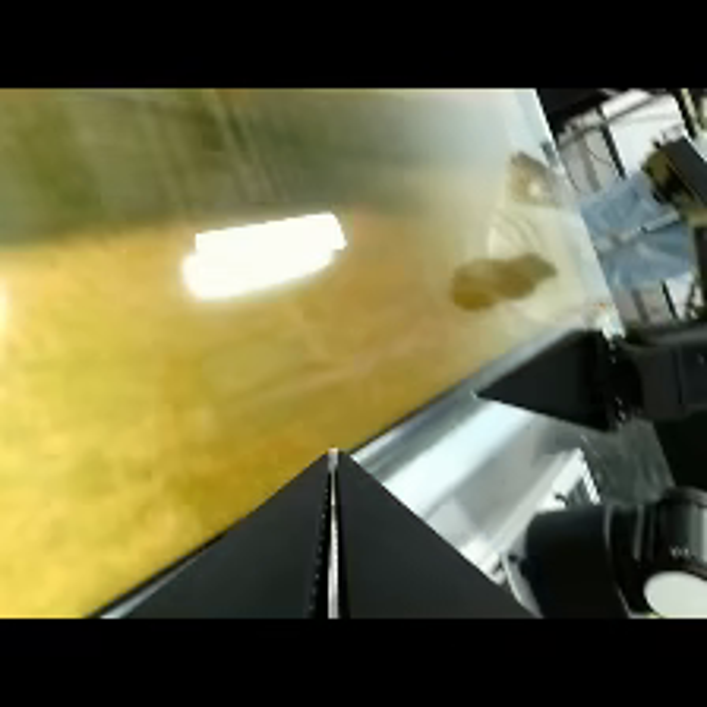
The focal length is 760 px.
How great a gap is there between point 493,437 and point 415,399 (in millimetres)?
109

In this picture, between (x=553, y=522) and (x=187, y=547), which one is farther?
(x=553, y=522)

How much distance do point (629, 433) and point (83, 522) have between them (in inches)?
32.72

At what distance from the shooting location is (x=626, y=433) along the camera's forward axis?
100.7cm

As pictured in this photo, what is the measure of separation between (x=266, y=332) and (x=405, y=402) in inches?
6.46

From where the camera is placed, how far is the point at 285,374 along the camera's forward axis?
515mm

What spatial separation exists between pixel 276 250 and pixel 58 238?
177 millimetres

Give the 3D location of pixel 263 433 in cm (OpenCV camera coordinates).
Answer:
(-4.2, 4.3, 48.2)

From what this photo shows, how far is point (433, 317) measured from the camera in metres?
0.70

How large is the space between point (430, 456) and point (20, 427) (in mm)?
343

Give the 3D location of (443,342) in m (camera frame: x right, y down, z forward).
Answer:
(0.105, -0.022, 0.702)

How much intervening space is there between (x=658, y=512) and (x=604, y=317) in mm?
542

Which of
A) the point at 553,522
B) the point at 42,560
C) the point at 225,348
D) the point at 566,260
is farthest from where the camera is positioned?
the point at 566,260

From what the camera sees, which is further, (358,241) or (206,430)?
(358,241)

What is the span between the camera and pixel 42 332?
0.38 metres

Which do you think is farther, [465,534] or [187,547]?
[465,534]

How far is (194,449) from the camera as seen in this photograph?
43.4 centimetres

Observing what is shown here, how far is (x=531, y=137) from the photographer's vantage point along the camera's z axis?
3.416 feet

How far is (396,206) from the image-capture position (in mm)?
697

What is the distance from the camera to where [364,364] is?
1.946ft

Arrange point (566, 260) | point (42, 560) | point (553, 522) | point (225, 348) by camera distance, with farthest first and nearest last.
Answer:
point (566, 260)
point (553, 522)
point (225, 348)
point (42, 560)

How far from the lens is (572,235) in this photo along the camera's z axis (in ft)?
3.53

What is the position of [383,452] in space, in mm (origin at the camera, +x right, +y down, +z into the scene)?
(41, 67, 580)
